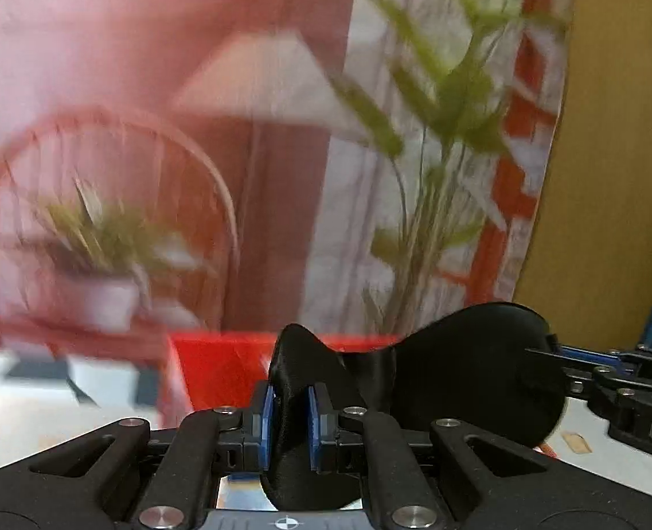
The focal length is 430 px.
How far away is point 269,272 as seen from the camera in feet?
2.041

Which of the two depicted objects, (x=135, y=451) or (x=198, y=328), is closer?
(x=135, y=451)

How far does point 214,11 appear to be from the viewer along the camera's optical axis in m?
0.465

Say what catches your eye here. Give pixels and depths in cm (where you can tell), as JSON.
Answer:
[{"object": "red box", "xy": [221, 371], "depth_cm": 38.4}, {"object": "black soft eye mask", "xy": [473, 371]}, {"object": "light patterned tabletop", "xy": [10, 436], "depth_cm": 33.2}]

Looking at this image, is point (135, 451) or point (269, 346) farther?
point (269, 346)

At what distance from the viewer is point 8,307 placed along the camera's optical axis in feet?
1.808

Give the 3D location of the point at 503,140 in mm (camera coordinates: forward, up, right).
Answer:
(608, 194, 277)

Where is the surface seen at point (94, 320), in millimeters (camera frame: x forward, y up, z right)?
(593, -83, -357)

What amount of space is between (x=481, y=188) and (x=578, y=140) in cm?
20.3

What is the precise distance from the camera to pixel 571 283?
67.0cm

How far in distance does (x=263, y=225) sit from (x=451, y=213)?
0.931 feet

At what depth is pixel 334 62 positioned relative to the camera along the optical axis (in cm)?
52.3

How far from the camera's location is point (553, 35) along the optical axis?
0.549 m

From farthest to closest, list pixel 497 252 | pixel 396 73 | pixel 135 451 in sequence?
pixel 497 252 → pixel 396 73 → pixel 135 451

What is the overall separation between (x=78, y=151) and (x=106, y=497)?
1.840ft

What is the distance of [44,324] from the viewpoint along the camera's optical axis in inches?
22.67

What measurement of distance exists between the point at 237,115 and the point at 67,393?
0.409m

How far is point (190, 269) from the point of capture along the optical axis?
0.596 m
